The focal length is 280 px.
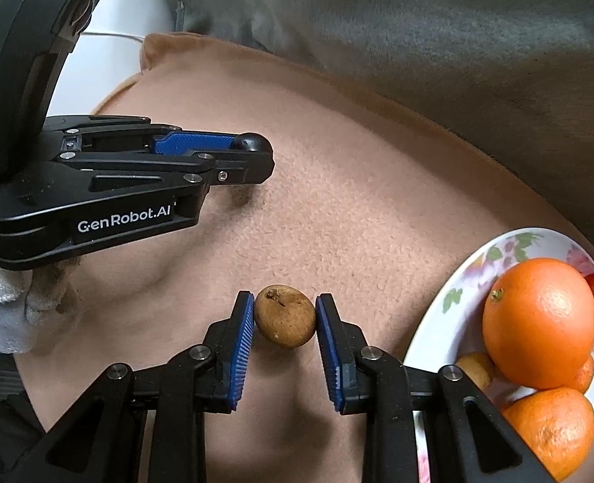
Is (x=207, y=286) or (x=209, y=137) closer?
(x=209, y=137)

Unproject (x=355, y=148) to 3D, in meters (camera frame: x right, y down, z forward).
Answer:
(0.042, -0.066, 0.185)

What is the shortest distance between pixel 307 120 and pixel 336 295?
133 mm

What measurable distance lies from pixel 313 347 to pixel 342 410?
0.266 feet

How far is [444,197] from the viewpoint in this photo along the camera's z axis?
0.162 metres

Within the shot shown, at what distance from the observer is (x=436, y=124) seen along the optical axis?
16.0cm

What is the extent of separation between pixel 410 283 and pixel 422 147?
97 millimetres

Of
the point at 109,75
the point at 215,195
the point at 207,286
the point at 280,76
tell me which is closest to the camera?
the point at 207,286

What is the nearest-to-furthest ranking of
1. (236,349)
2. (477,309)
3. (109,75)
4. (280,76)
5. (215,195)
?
(236,349)
(477,309)
(215,195)
(280,76)
(109,75)

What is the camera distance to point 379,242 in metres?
0.162

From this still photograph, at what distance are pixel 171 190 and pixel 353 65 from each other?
0.497 ft

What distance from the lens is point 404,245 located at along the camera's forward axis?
158mm

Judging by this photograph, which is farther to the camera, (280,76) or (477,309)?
(280,76)

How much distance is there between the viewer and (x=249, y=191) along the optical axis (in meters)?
0.189

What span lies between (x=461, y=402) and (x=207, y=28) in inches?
14.78

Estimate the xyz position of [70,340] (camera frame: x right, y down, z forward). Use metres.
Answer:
(-0.203, 0.093, 0.173)

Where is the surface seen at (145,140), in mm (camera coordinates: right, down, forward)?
(-83, -55, 127)

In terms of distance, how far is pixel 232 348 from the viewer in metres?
0.083

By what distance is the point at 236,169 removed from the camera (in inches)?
5.13

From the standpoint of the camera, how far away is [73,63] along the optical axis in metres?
0.191

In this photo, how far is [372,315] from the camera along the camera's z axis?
149 millimetres

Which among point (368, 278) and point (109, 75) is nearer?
point (368, 278)

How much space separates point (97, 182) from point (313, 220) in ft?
0.416
